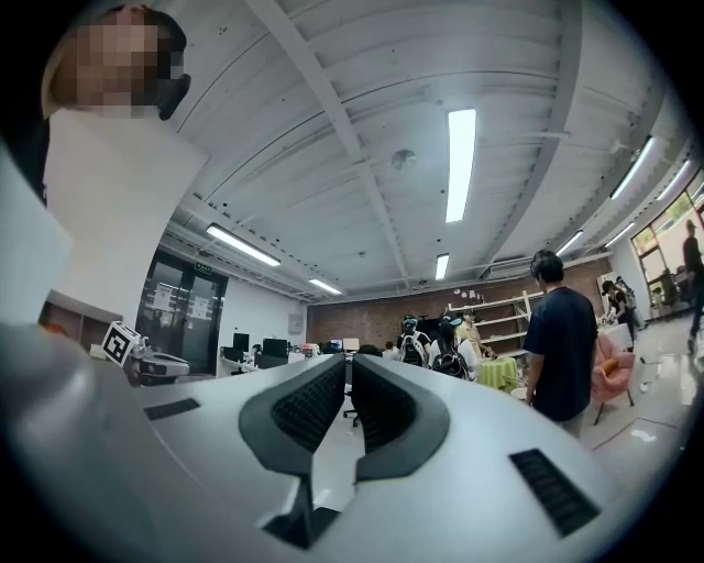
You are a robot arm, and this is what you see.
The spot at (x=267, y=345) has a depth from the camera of 2.68 meters.
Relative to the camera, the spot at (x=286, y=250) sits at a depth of 3.05 meters.
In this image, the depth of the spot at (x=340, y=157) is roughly 1.41 meters.
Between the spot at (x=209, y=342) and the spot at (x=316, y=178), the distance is 4.08 meters.
